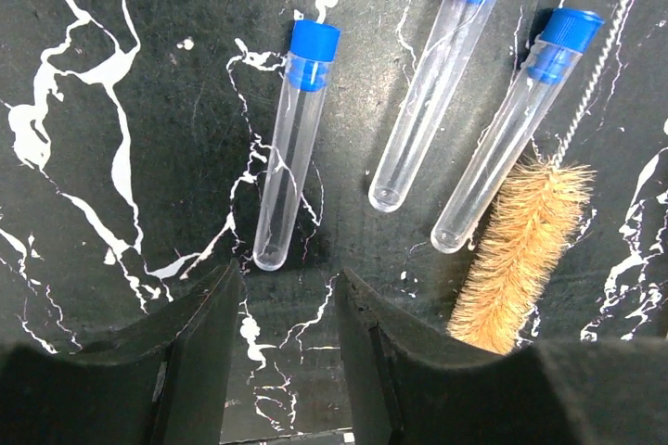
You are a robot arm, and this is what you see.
lateral gap from the gripper to the brown-bristled tube brush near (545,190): Right 9 cm.
forward gripper travel left to the brown-bristled tube brush: 1 cm.
TCP to the blue-capped test tube near (315,36) along tool axis: 3 cm.
